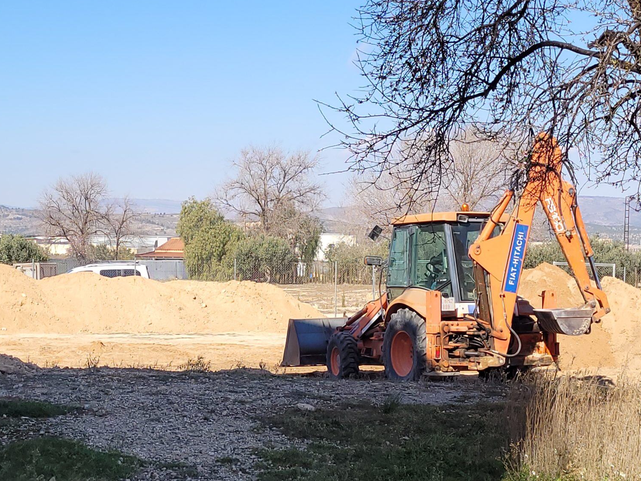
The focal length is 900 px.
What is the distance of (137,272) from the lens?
1443 inches

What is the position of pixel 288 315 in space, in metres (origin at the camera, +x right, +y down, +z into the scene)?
(-1.14, 2.64, 31.69)

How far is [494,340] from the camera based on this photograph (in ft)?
44.4

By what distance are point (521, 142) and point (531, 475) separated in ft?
9.47

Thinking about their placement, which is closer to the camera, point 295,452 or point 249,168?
point 295,452

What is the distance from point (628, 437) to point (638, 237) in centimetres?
1336

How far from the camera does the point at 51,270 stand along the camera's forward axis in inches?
1736

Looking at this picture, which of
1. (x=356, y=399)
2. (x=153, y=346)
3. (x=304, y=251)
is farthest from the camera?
(x=304, y=251)

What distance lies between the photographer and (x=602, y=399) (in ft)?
29.3

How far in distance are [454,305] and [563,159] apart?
642 cm

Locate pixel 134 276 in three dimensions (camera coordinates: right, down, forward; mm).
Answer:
(-6648, 1297, 31926)

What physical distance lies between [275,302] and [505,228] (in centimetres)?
1975

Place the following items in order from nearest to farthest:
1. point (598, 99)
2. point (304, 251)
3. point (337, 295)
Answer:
1. point (598, 99)
2. point (337, 295)
3. point (304, 251)

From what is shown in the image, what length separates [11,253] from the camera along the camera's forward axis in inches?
2007

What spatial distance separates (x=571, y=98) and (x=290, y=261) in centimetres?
4245

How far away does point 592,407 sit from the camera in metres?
7.96

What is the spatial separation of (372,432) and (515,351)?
17.1 ft

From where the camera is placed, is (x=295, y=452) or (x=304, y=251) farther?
(x=304, y=251)

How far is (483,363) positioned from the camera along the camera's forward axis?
1424 centimetres

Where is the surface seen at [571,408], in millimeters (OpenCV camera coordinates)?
(2171, 1469, 7967)

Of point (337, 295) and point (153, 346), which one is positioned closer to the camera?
point (153, 346)

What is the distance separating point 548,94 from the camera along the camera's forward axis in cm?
769

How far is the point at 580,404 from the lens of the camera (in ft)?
27.4
